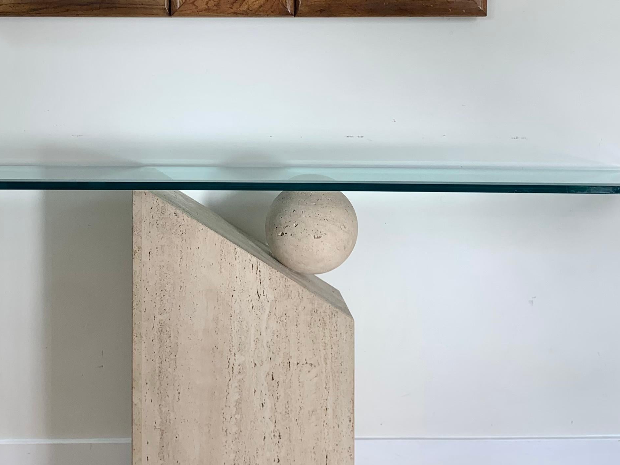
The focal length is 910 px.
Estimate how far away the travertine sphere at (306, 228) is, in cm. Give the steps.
Endpoints: (265, 233), (357, 233)
True size ~ 17.2 cm
Size in pixels = 357 - 265 = 92 px
Distance from the camera = focal length * true size / size in pixels = 910 * 17.2 / 92 = 170.1 cm
